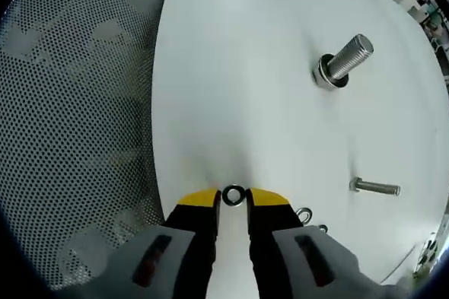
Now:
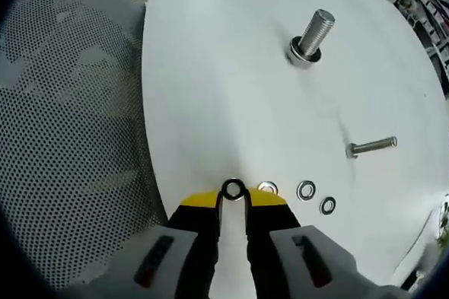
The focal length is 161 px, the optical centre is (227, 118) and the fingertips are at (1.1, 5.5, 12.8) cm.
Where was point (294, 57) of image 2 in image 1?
[320, 77]
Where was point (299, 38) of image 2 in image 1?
[330, 58]
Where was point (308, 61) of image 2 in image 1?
[333, 84]
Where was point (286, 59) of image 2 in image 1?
[311, 76]
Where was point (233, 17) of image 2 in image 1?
[261, 18]
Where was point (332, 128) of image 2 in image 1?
[342, 158]
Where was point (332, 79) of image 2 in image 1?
[353, 106]
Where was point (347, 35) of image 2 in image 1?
[376, 59]
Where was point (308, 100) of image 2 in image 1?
[325, 125]
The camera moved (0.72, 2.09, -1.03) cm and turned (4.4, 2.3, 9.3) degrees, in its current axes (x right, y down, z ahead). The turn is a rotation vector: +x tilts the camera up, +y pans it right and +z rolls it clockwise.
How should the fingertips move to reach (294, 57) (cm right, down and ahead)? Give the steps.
In image 1: (320, 77)
Lens distortion: significant, but it mostly cancels in the depth
With the camera's turn undone = (320, 77) rotated by (-4.4, -2.3, -9.3) degrees = (303, 77)
Shift in y = 77 - 57 = 20 px
Pixels from centre = 77 - 118 = -41 px
Depth = (focal length * move down - pixels from centre * move ahead) / shift = (161 * 2.09 - (-41) * (-1.03)) / 20 = (336.49 - 42.23) / 20 = 294.26 / 20 = 14.7 cm
Right of the camera: about 6.9 cm
Down from the camera: about -6.3 cm
From the fingertips = (right, down, depth) - fingertips = (6.9, -6.3, 14.7) - (1.1, 5.5, 12.8) = (5.8, -11.8, 1.9) cm
Would closing now pinch that exact spot? no
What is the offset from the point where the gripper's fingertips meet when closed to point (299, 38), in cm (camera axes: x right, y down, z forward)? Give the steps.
In image 1: (330, 58)
Lens distortion: significant, but it mostly cancels in the depth
With the camera's turn undone = (330, 58) rotated by (-4.4, -2.3, -9.3) degrees = (309, 58)
Shift in y = 58 - 38 = 20 px
Pixels from centre = 58 - 118 = -60 px
Depth = (focal length * move down - pixels from centre * move ahead) / shift = (161 * 2.09 - (-60) * (-1.03)) / 20 = (336.49 - 61.8) / 20 = 274.69 / 20 = 13.7 cm
Right of the camera: about 7.3 cm
Down from the camera: about -8.1 cm
From the fingertips = (right, down, depth) - fingertips = (7.3, -8.1, 13.7) - (1.1, 5.5, 12.8) = (6.2, -13.6, 0.9) cm
Would closing now pinch that exact spot? no
